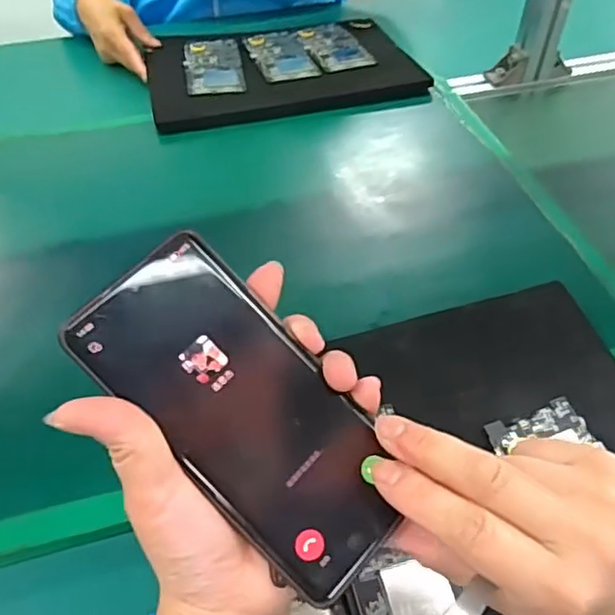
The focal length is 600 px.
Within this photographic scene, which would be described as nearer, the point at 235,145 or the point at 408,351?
the point at 408,351

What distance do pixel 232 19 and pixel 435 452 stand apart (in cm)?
86.4

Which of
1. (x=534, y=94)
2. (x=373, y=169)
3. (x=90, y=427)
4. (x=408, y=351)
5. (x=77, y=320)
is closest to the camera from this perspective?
(x=90, y=427)

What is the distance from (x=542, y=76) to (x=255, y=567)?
0.737m

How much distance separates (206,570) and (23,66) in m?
1.378

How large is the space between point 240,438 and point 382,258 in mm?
389

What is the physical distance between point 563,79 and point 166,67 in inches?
20.39

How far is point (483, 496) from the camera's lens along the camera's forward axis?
0.754 ft

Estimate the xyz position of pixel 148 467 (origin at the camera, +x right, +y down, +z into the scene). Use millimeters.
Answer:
(-61, 62, 231)

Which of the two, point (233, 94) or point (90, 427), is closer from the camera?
point (90, 427)

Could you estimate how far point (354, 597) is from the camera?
0.369 metres

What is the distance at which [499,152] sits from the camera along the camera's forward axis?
0.658 metres

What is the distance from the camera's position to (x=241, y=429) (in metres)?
0.257

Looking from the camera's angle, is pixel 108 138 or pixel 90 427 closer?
pixel 90 427

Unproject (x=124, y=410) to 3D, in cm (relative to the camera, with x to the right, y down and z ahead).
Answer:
(-7.1, 4.0, 23.2)

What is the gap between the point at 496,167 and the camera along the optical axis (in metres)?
0.646

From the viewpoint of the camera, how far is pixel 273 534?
252 mm

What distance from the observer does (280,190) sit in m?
0.677

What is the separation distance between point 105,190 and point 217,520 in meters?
0.491

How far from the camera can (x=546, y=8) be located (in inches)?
27.92

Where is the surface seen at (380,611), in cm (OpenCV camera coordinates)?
(4.4, 18.5, 36.5)

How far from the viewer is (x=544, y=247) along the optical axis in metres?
0.572

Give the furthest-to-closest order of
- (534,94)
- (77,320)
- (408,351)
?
1. (534,94)
2. (408,351)
3. (77,320)
